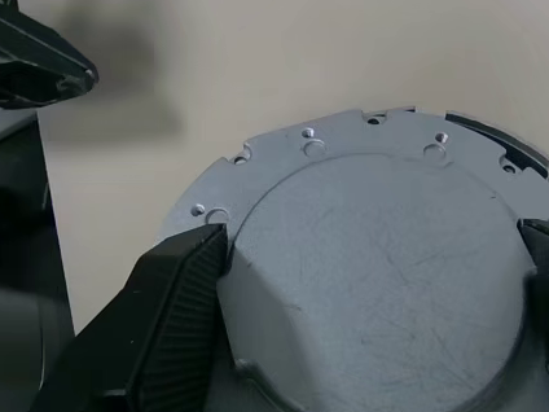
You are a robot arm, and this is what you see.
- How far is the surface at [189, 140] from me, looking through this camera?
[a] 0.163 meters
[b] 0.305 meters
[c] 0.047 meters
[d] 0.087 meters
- [a]
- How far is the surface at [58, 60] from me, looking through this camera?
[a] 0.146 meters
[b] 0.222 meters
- [a]
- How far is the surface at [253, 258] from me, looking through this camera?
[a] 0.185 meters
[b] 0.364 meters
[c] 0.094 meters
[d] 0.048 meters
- [c]
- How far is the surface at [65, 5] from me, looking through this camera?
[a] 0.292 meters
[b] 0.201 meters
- [b]
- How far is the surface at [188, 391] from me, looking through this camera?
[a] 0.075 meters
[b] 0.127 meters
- [a]
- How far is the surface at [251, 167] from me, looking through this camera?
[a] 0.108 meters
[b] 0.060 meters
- [a]
